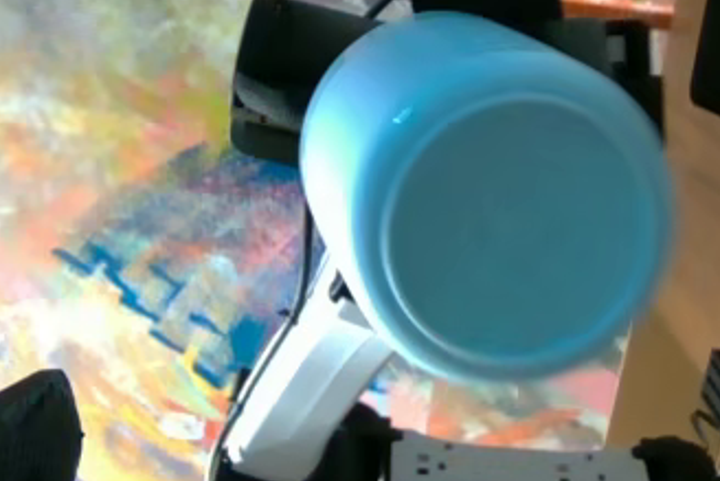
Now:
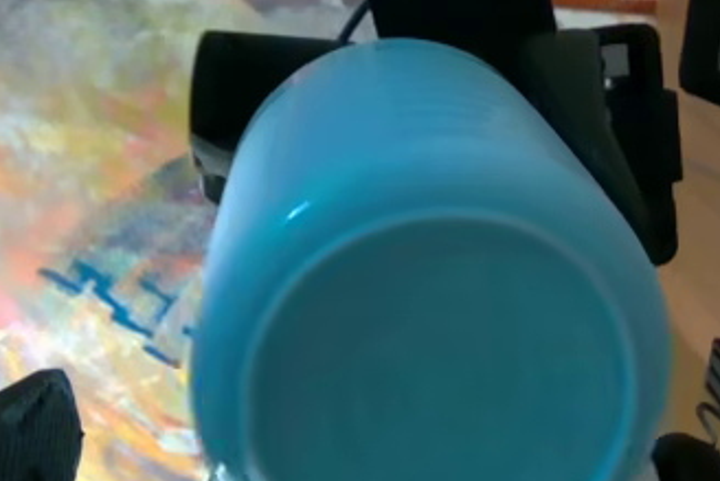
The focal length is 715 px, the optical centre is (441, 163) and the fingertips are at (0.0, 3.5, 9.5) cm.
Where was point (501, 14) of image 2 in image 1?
[521, 2]
